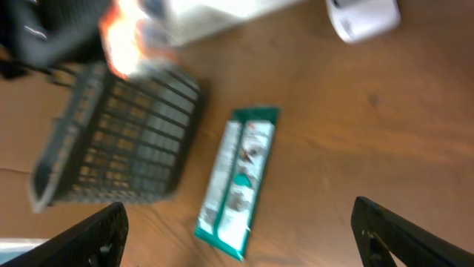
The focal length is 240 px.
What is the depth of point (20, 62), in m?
0.163
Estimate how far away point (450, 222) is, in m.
0.265
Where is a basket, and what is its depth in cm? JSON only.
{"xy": [112, 159], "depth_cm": 49.4}
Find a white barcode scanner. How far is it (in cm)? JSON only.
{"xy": [363, 18], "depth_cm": 38.1}
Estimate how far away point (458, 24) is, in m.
0.324
